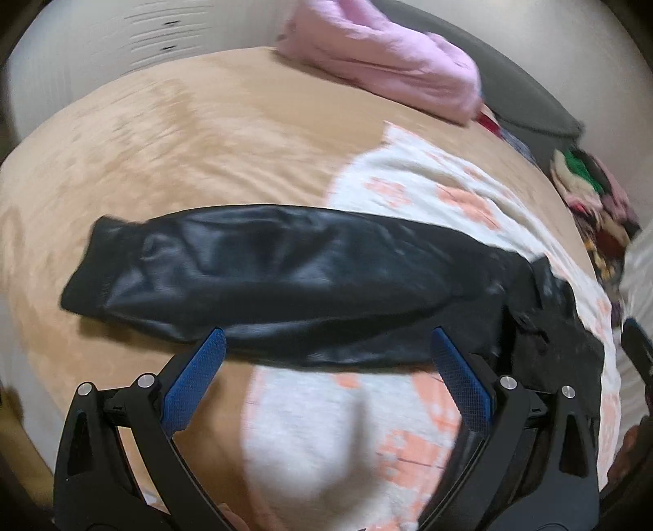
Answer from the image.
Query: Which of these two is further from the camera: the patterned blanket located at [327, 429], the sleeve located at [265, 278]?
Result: The sleeve
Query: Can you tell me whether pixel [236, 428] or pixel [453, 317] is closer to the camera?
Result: Pixel [236, 428]
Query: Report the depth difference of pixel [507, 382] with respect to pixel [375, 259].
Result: -16.9cm
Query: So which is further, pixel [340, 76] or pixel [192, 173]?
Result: Pixel [340, 76]
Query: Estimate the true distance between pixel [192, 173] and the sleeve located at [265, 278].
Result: 18.5cm
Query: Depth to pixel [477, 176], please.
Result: 48.8cm
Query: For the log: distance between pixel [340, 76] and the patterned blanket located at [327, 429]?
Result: 96.1cm
